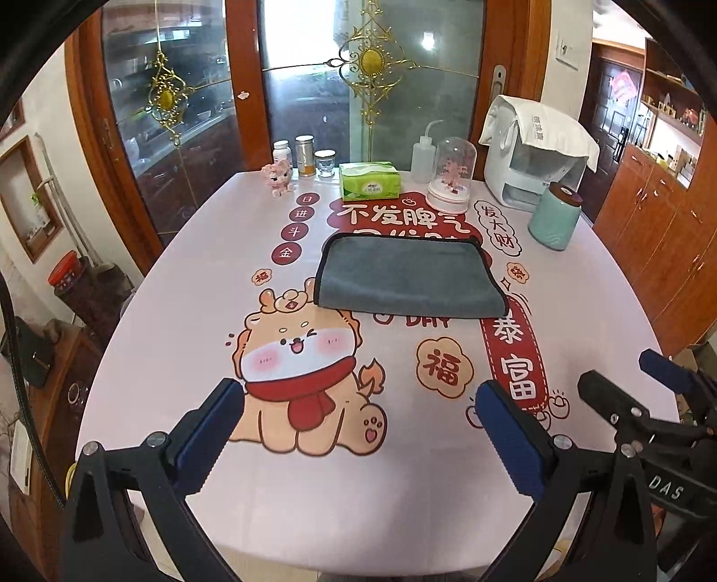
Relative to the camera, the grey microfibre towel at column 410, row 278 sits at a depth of 0.433 m.
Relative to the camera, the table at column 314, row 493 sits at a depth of 0.247 m.
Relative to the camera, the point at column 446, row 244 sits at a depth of 0.496 m.
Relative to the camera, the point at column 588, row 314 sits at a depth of 0.401 m.
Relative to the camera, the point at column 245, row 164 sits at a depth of 0.752 m.
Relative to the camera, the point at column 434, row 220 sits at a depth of 0.566 m.
